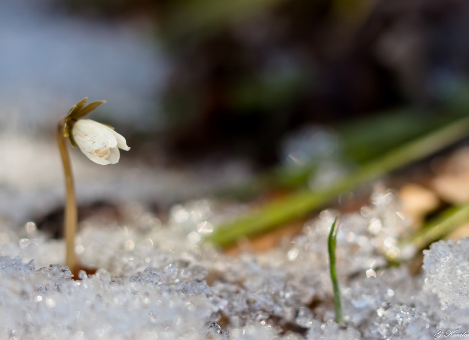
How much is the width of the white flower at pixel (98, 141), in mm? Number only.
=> 11
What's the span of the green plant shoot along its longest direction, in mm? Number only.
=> 31
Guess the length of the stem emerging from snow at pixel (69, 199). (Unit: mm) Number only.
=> 48
